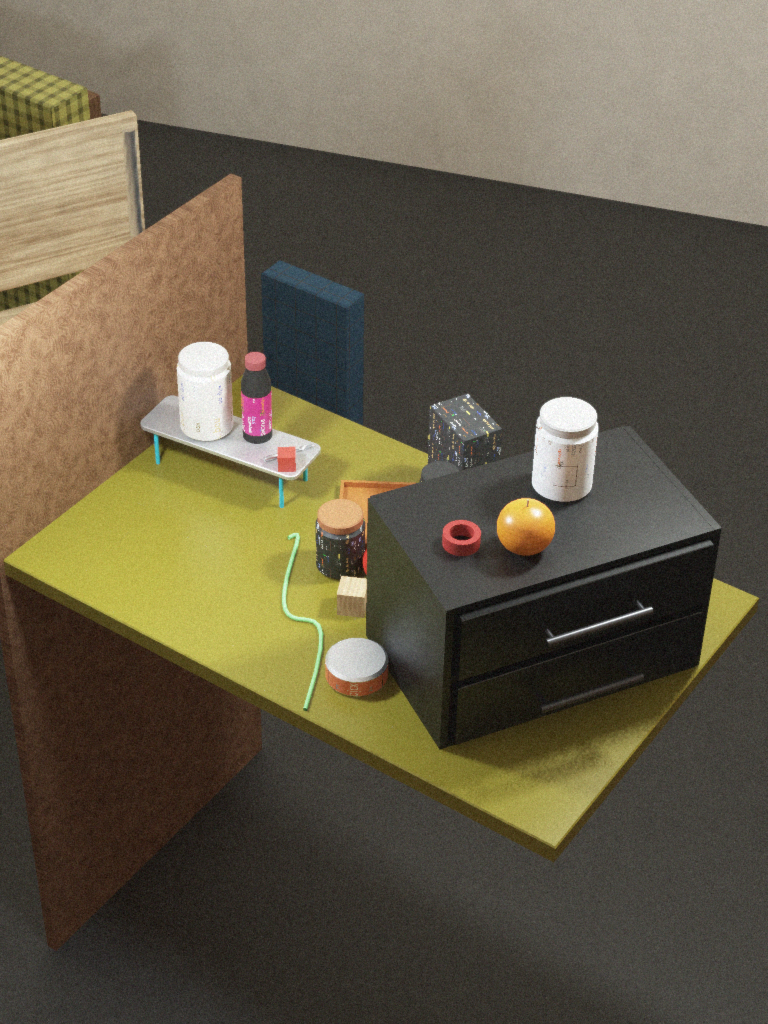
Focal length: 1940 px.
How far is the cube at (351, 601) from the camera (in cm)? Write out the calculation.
Actual size ≈ 5.5 cm
Endpoints: (351, 616), (352, 577)
Size in pixels = sqrt((352 - 351)^2 + (616 - 577)^2) = 39 px
Depth = focal length * actual size / size in pixels = 1940 * 5.5 / 39 = 273.6 cm
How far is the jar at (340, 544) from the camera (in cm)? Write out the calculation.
Actual size ≈ 11.3 cm
Endpoints: (340, 499), (340, 578)
Size in pixels = 578 - 499 = 79 px
Depth = focal length * actual size / size in pixels = 1940 * 11.3 / 79 = 277.5 cm
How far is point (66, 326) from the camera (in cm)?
272.1
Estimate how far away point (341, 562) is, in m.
2.757
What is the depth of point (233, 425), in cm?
294.4
